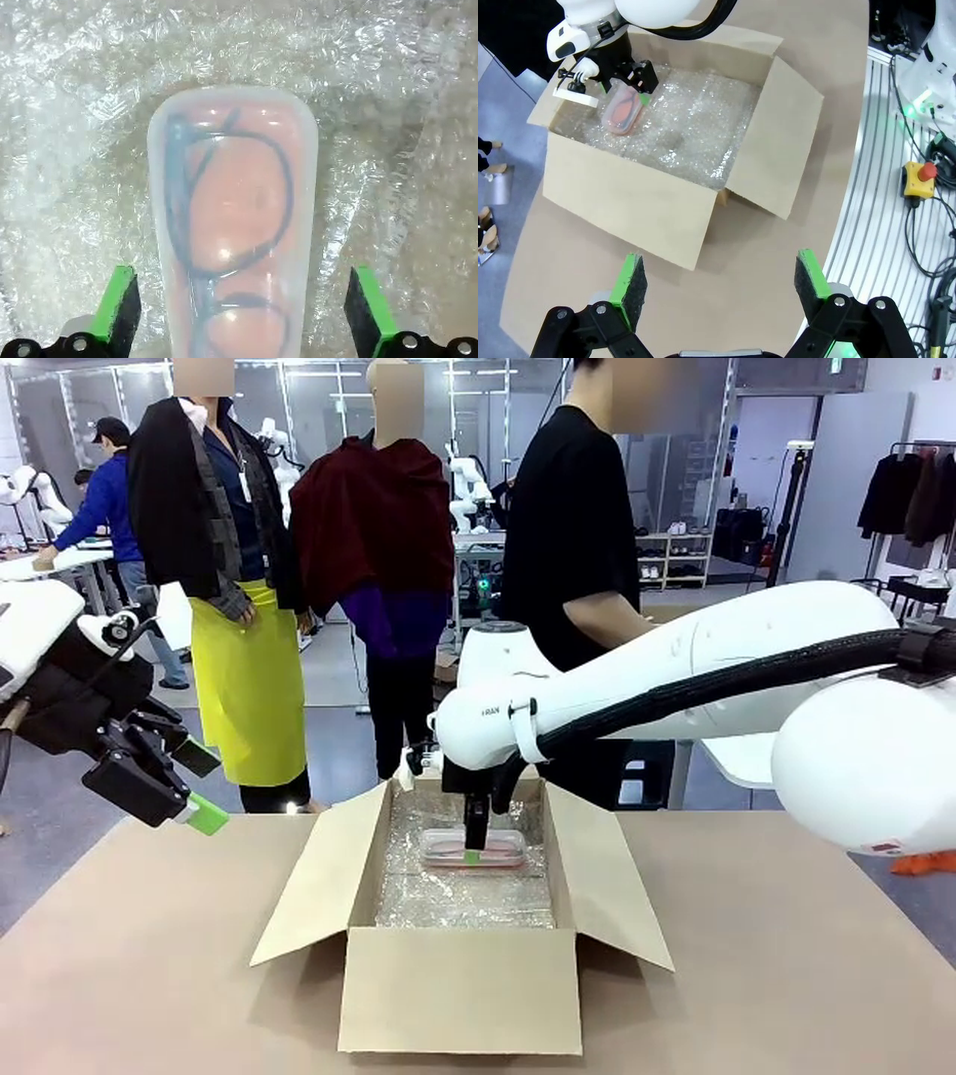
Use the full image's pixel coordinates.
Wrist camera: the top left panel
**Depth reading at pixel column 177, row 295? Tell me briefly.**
15 cm from the camera.

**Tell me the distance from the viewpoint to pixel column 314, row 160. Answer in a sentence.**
It's 13 cm away.

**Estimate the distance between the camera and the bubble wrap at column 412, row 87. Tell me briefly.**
13 cm, roughly.

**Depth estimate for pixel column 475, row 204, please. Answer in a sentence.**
Its depth is about 12 cm.

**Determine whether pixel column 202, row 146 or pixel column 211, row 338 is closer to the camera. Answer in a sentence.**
It's pixel column 202, row 146.

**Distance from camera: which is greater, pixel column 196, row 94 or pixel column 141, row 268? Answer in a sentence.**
Pixel column 141, row 268 is more distant.

